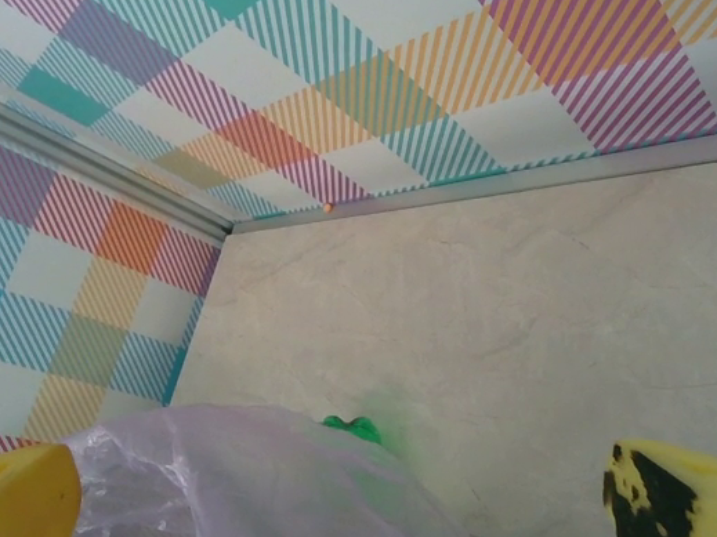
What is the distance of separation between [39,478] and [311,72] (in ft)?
1.395

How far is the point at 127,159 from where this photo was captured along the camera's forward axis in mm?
738

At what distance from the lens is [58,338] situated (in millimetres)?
721

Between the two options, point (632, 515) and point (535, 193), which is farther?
point (535, 193)

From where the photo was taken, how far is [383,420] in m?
0.492

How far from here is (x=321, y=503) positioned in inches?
5.71

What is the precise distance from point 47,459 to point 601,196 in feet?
1.403

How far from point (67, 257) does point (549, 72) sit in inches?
25.73

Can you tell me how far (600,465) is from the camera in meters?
0.356

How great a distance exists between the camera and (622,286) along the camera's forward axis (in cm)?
39.1

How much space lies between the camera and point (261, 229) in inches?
31.79

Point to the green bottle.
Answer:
[351, 425]

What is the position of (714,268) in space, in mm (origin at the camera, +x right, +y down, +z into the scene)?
(227, 0, 355)

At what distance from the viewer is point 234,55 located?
458mm

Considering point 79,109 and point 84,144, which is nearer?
point 79,109

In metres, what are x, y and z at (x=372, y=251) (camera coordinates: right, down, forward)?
(0.014, -0.018, 0.590)

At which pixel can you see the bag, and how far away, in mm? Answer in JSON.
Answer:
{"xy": [268, 499], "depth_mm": 140}

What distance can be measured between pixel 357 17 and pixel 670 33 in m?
0.199

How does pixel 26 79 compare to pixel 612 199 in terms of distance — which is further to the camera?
pixel 26 79
